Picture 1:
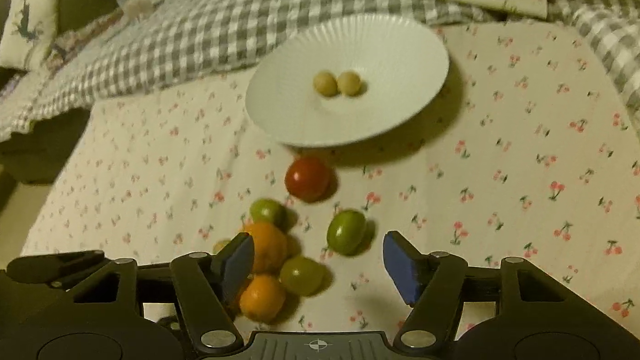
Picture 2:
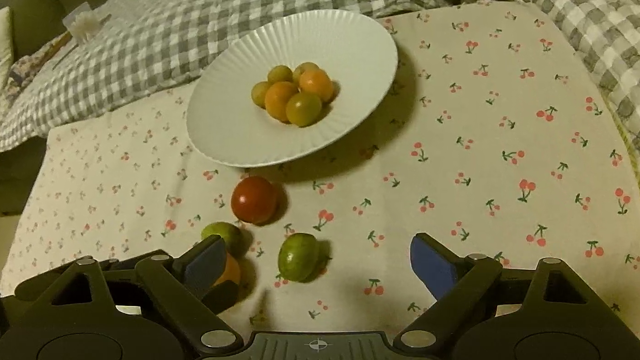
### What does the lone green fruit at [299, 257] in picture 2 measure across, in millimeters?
27 millimeters

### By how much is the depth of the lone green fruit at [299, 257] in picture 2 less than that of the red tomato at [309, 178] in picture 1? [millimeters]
60 millimeters

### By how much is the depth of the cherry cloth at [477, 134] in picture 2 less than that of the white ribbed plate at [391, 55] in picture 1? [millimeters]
110 millimeters

